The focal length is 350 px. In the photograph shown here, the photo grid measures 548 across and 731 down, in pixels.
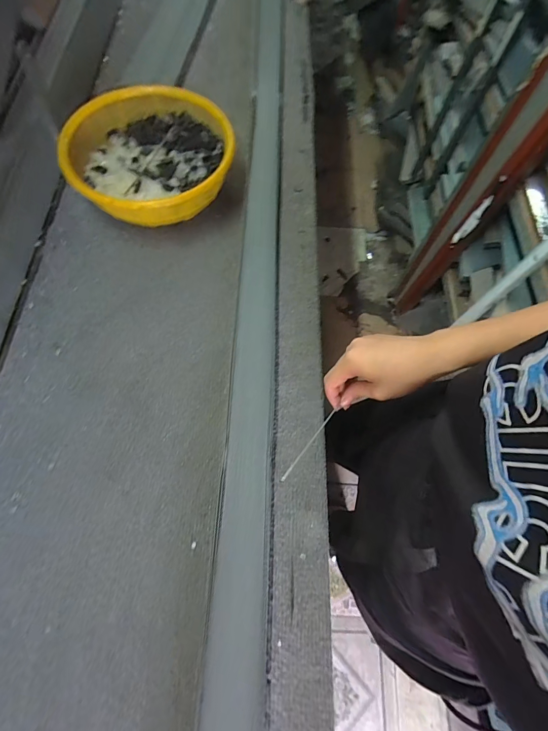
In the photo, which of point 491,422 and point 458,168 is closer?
point 491,422

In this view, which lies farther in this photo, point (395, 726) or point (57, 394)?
point (395, 726)

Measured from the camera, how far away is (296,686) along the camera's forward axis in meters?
0.335

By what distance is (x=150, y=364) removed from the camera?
447 mm

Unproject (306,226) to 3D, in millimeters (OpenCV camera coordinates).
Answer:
(50, -216, 546)

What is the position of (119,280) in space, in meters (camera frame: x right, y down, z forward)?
(-0.218, -0.120, 0.497)

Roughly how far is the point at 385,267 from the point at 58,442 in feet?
5.748

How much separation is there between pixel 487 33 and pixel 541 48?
37.4 cm

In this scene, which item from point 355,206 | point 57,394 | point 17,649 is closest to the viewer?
point 17,649

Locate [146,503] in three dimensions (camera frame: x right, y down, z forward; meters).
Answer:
(-0.140, 0.151, 0.385)

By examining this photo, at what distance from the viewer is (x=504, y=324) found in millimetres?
331

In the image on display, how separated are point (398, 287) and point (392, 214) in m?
0.430

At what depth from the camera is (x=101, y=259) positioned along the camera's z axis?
51.2 cm

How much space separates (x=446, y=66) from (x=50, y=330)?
1509mm

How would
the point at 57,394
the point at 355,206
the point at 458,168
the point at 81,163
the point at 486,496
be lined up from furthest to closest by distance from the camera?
the point at 355,206 → the point at 458,168 → the point at 81,163 → the point at 57,394 → the point at 486,496

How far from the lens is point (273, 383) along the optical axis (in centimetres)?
44.1

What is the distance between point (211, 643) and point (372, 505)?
0.711ft

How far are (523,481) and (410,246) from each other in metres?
1.787

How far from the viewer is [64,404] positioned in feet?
1.388

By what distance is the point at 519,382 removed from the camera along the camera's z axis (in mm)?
219

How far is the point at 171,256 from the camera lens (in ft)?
1.682

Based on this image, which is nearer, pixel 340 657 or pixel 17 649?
pixel 17 649

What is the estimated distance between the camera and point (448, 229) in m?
1.070
